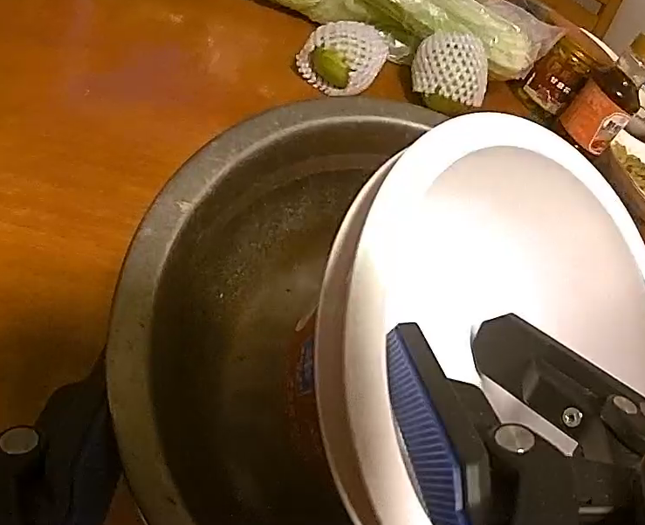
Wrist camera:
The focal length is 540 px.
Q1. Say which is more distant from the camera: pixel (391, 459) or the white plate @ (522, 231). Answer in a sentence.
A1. The more distant is the white plate @ (522, 231).

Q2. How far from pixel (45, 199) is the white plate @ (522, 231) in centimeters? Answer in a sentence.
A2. I'd say 19.6 centimeters.

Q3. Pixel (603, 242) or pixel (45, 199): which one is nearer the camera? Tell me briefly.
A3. Going with pixel (603, 242).

